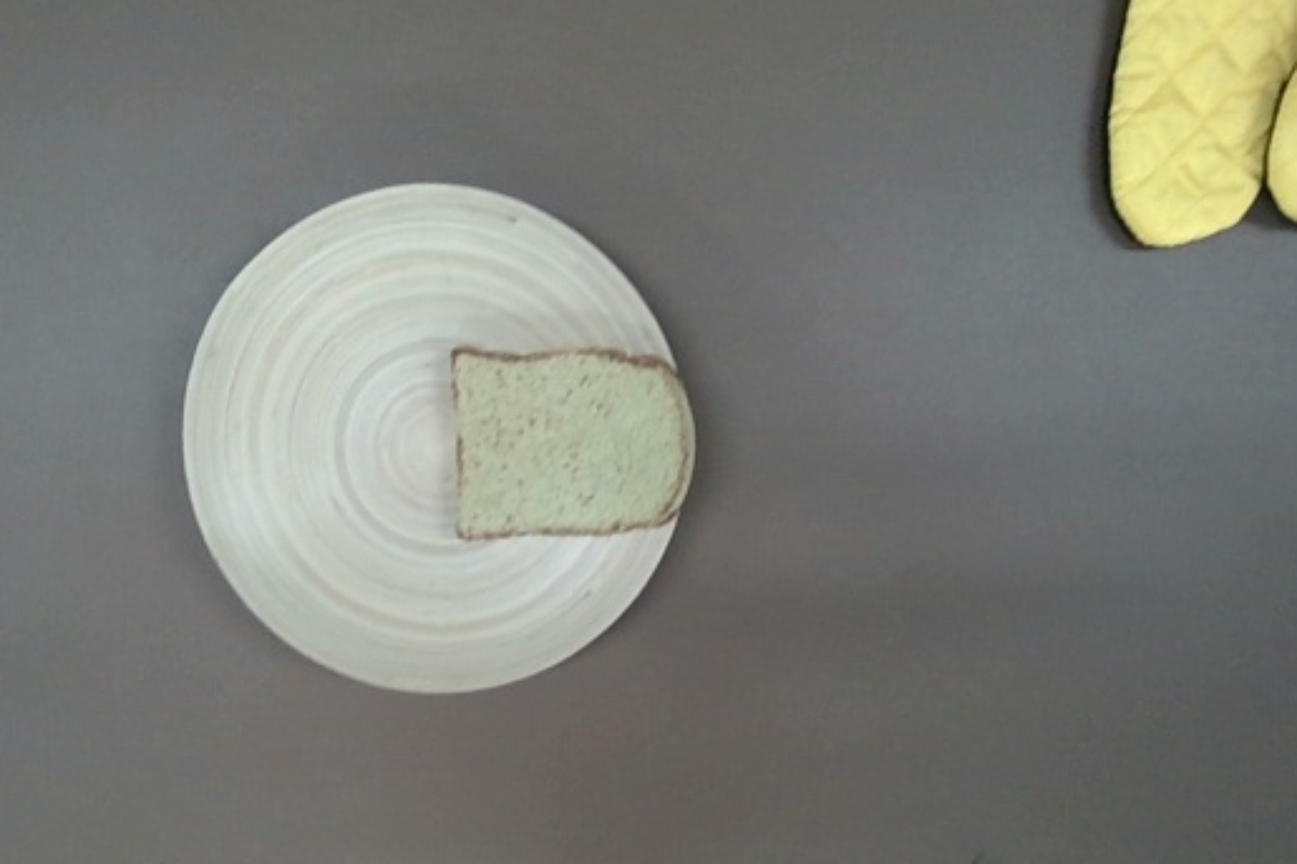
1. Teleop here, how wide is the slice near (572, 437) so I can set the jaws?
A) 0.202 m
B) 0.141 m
B
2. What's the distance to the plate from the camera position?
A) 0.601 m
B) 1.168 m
A
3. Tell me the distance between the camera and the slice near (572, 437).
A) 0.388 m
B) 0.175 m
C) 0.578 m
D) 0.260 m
C
